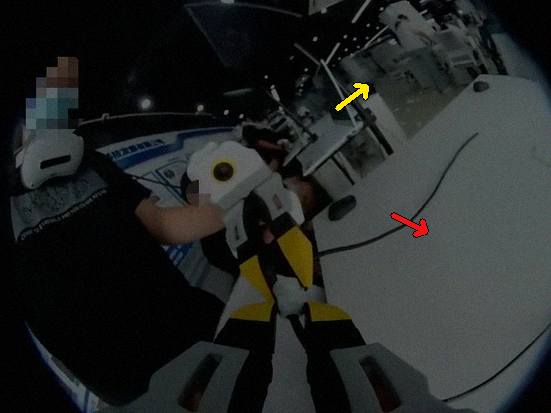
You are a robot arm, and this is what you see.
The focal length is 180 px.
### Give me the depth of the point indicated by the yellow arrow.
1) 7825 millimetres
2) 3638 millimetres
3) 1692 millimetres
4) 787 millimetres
2)

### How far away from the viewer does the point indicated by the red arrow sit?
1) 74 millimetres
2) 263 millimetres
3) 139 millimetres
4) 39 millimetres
2)

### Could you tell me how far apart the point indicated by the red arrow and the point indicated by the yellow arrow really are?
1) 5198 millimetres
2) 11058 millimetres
1)

